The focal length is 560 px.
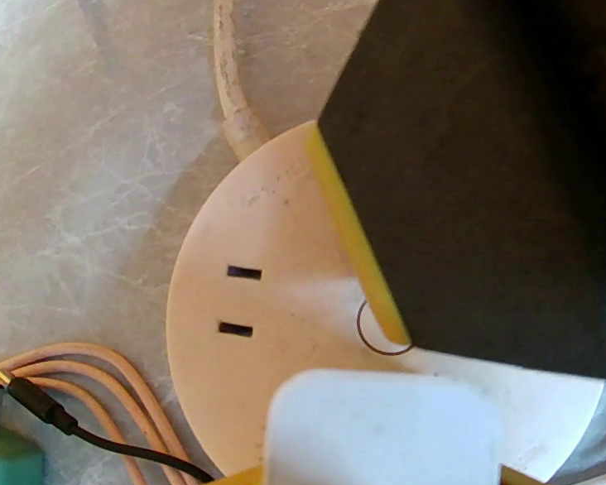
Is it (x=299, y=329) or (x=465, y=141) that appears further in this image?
(x=299, y=329)

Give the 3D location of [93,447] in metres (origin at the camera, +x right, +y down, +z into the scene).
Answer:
(-0.062, 0.061, 0.147)

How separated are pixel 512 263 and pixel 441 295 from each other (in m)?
0.01

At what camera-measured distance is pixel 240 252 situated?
12.7cm

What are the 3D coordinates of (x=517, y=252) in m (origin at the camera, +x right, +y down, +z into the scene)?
(0.024, 0.001, 0.059)

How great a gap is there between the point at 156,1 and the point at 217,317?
0.397 ft

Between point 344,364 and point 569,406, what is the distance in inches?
2.01

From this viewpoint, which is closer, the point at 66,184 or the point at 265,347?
the point at 265,347

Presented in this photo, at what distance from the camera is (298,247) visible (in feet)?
0.41

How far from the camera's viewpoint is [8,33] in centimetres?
18.9

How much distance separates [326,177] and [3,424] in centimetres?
14.0

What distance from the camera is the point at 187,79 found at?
0.559ft

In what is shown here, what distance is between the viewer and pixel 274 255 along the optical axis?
125mm

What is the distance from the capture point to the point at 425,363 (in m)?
0.12

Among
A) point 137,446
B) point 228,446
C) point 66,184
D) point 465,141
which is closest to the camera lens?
point 465,141

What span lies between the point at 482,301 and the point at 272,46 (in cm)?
12.9

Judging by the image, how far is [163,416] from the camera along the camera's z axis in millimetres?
145

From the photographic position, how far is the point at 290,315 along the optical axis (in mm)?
122

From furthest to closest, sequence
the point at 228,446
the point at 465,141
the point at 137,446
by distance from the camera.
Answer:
the point at 137,446 > the point at 228,446 > the point at 465,141

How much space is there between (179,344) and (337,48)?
0.331 ft

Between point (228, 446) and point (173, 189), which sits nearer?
point (228, 446)

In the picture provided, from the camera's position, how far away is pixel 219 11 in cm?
17.5

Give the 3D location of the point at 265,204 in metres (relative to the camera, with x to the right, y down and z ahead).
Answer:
(-0.009, -0.008, 0.128)
